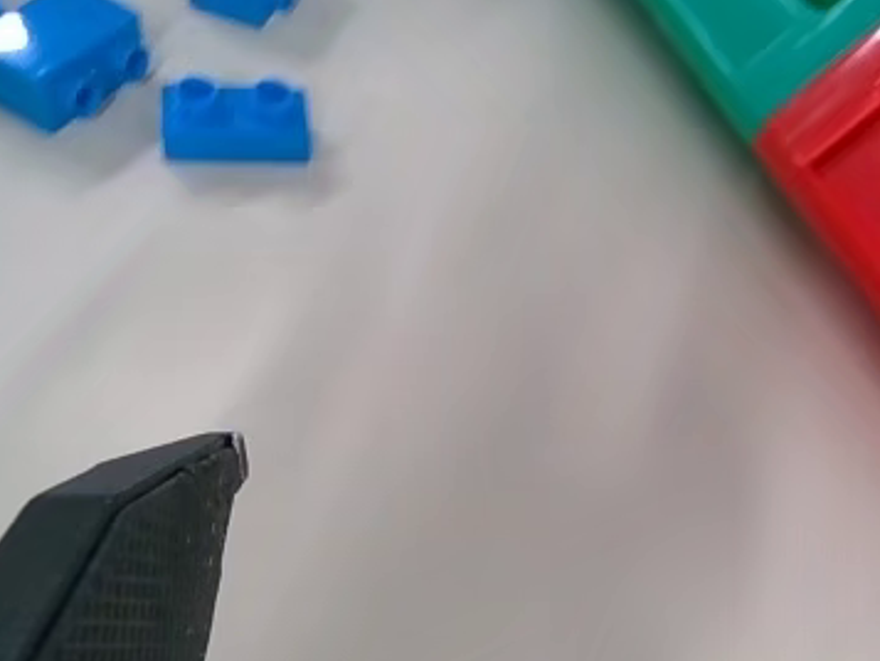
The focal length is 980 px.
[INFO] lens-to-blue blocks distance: 21.5 cm.
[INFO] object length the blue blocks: 3.1 cm.
